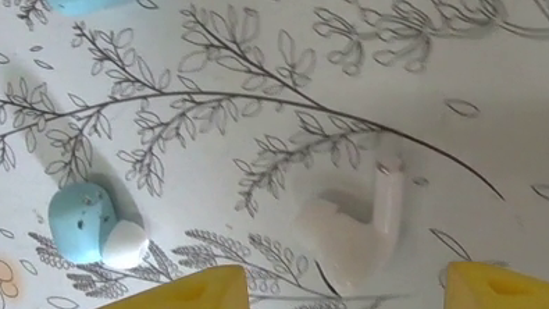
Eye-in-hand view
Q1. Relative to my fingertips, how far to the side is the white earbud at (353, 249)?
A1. right by 2 mm

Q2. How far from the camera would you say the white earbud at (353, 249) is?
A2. 129 mm

